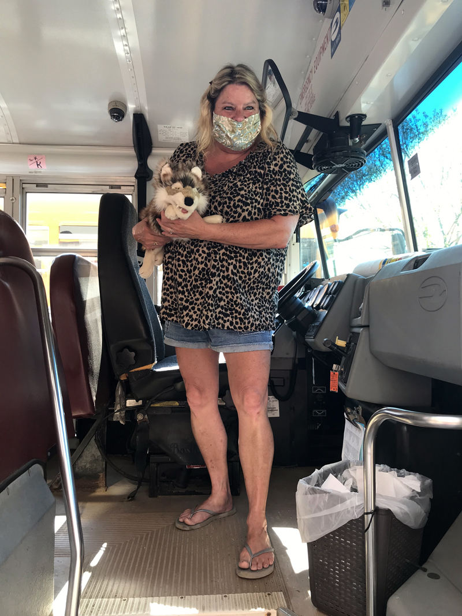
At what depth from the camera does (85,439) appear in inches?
76.1

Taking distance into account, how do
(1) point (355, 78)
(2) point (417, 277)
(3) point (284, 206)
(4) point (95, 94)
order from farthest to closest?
(4) point (95, 94)
(1) point (355, 78)
(3) point (284, 206)
(2) point (417, 277)

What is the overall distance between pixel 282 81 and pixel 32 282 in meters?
1.87

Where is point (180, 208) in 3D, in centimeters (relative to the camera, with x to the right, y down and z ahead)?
(-17, -33, 137)

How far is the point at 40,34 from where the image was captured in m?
2.56

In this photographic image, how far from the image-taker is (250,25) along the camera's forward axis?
2455mm

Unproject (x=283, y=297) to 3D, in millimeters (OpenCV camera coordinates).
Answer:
(250, -49, 1979)

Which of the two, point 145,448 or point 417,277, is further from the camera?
point 145,448

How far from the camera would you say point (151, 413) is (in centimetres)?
185

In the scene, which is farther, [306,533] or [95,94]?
[95,94]

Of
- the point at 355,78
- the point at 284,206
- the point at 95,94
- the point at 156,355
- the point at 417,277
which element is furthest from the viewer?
the point at 95,94

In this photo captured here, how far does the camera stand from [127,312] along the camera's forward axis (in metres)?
1.73

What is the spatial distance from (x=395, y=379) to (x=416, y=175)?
3.75 ft

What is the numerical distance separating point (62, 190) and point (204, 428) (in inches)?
111

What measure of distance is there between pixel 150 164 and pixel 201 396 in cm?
252

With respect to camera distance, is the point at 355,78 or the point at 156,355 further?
the point at 156,355

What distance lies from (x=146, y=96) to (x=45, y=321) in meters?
2.50

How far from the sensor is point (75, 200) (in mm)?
3658

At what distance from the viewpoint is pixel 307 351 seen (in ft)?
6.98

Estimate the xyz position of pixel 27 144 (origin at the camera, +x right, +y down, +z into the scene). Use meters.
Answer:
(-1.64, -1.32, 3.36)

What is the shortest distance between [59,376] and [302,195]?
985 mm

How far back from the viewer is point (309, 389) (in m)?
2.14

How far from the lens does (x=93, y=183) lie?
11.8 feet
